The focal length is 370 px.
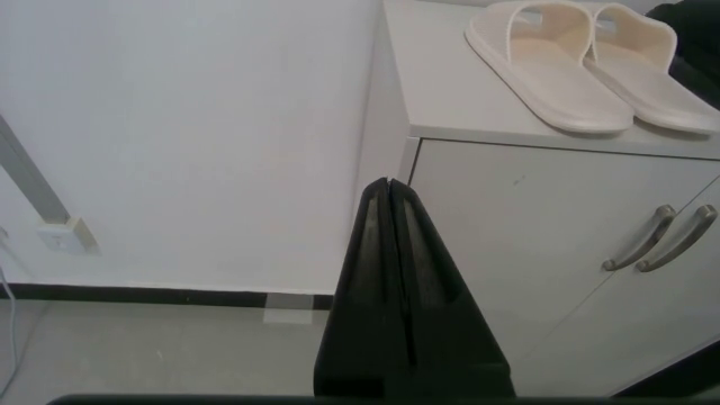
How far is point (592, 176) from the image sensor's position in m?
0.299

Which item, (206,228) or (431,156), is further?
(206,228)

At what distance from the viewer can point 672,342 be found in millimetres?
554

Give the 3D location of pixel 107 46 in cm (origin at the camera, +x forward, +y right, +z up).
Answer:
(50.6, -34.6, 22.6)

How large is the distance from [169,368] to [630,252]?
93.2cm

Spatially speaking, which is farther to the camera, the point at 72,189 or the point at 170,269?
the point at 170,269

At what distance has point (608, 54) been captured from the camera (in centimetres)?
34.6

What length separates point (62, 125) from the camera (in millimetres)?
584

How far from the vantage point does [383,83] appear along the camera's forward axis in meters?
0.390

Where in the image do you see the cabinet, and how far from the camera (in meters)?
[528, 225], 0.339 meters

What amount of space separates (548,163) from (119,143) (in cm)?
64.3

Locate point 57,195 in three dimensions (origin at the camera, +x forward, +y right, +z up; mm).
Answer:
(684, -561, 26)

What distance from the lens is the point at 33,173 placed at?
2.100ft

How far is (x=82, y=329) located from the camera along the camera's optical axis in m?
0.885

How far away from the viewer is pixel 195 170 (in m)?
0.657

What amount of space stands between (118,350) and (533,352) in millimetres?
902

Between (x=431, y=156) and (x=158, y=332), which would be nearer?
(x=431, y=156)

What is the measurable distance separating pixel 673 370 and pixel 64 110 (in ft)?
3.595
